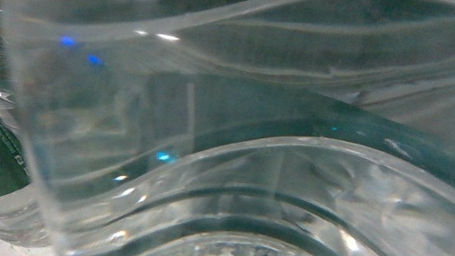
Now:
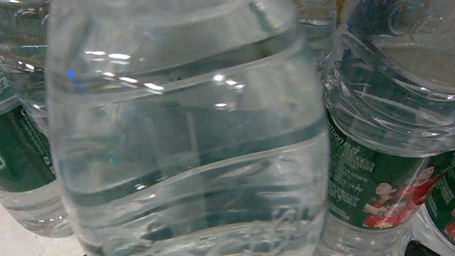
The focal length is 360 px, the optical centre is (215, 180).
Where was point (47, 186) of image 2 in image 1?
[21, 191]
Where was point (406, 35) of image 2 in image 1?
out of view
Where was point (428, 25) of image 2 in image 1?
out of view
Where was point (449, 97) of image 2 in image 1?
out of view
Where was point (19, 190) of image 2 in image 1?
out of view
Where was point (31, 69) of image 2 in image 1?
out of view
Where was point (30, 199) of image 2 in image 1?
out of view
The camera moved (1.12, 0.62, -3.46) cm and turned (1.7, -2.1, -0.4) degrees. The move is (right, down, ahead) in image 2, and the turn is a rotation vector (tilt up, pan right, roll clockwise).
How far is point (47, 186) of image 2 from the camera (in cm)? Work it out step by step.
Same point in image 1: (21, 191)
Lens distortion: small
With the camera's turn undone = (21, 191) rotated by (-1.7, 2.1, 0.4) degrees = (37, 200)
Parallax in y = 200 - 186 = 14 px
Pixels from centre = 200 - 180 = 20 px
Depth = (focal length * move down - pixels from centre * move ahead) / parallax = (360 * 0.62 - 20 * (-3.46)) / 14 = (223.2 - (-69.2)) / 14 = 292.4 / 14 = 20.9 cm
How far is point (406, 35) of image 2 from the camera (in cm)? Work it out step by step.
Same point in image 1: out of view, so can't triangulate
Estimated depth: about 10.8 cm
